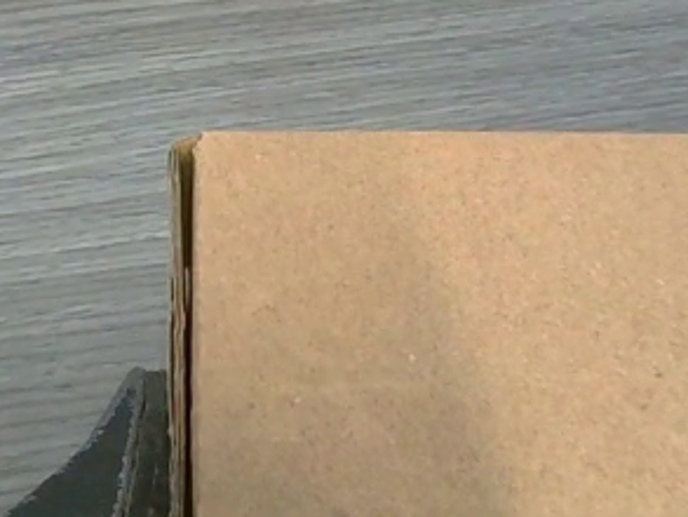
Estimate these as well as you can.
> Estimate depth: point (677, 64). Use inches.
9.9 in
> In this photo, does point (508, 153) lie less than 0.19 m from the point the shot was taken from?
yes
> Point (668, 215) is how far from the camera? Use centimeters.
10.8 cm
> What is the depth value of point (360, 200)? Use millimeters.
104 mm
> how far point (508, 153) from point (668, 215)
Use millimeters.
18 mm
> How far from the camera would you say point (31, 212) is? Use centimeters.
21.0 cm
